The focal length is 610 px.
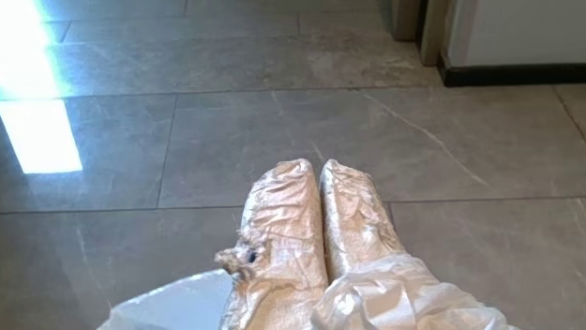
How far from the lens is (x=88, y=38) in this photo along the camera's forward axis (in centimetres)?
156.2

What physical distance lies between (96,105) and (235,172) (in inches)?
15.44

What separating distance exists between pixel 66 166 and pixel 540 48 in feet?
3.324

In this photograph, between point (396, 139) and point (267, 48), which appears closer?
point (396, 139)

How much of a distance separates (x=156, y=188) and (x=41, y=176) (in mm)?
230

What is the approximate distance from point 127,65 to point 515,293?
100.5 centimetres

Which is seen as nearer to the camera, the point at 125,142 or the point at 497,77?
the point at 125,142

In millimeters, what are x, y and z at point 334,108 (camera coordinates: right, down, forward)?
(82, -117, 1311)

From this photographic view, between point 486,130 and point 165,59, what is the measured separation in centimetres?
75.2

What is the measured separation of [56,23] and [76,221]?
79.7 cm

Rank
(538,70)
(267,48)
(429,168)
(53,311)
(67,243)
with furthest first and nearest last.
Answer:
(267,48) > (538,70) > (429,168) > (67,243) > (53,311)

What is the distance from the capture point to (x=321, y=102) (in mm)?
1330

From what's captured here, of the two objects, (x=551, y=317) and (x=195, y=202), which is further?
(x=195, y=202)

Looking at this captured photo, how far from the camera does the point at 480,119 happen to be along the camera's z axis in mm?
1280

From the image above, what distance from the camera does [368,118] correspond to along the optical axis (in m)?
1.286

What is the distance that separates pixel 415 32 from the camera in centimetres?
151.6

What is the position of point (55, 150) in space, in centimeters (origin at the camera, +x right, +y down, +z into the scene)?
(-47.9, -2.8, 120.2)

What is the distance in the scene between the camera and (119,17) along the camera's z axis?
1.656 metres

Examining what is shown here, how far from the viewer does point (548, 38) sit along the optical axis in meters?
1.326

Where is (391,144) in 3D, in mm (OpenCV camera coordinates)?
(189, -37, 1217)

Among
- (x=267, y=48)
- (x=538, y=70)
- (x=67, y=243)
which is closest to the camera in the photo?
(x=67, y=243)

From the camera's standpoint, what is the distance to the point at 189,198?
1.093 meters

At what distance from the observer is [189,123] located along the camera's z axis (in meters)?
1.270
